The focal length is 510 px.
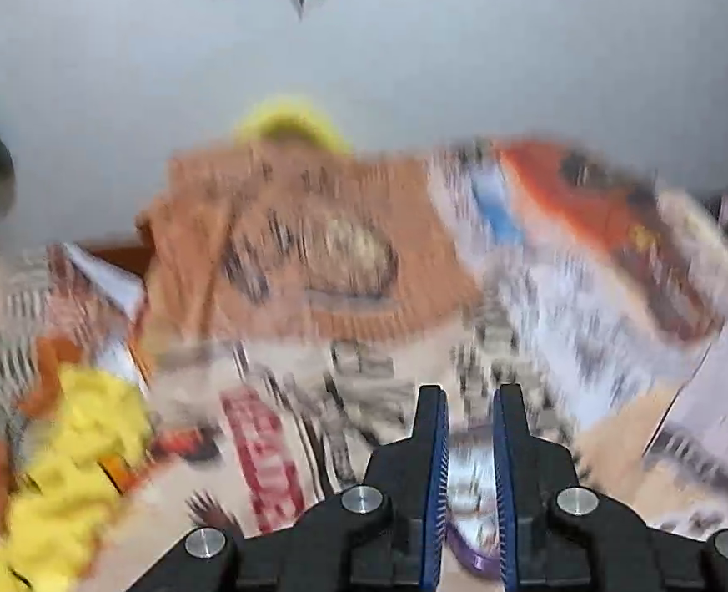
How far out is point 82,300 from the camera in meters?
0.817

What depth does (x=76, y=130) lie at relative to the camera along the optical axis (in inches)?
49.65

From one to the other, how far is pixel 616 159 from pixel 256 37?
47.47 inches

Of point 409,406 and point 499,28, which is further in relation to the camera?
point 499,28

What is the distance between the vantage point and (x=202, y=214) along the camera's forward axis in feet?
1.854

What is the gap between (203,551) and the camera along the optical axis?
0.235 feet

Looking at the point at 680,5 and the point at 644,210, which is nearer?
the point at 644,210

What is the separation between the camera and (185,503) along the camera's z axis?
0.295m

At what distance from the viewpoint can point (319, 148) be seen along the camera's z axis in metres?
1.396

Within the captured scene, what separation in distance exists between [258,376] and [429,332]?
18.4 cm

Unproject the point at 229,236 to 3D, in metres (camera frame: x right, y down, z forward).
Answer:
(-0.151, -0.063, 0.556)

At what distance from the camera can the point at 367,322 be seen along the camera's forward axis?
0.557 meters

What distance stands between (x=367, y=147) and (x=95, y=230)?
0.883 metres

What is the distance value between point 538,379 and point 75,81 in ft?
4.630

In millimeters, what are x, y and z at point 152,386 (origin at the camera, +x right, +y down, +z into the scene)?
(-210, 87, 468)

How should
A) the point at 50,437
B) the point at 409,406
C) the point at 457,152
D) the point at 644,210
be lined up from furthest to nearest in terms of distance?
the point at 457,152, the point at 644,210, the point at 50,437, the point at 409,406

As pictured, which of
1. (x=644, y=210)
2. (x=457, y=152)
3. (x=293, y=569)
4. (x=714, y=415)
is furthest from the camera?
(x=457, y=152)

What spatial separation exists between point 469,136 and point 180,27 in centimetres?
89.2

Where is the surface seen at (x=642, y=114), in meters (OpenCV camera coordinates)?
(0.900, -0.605, 1.438)

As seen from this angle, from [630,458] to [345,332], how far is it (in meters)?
0.321

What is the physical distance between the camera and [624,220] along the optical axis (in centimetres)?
65.2

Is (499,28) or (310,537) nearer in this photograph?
(310,537)

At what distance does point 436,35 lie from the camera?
4.120 ft
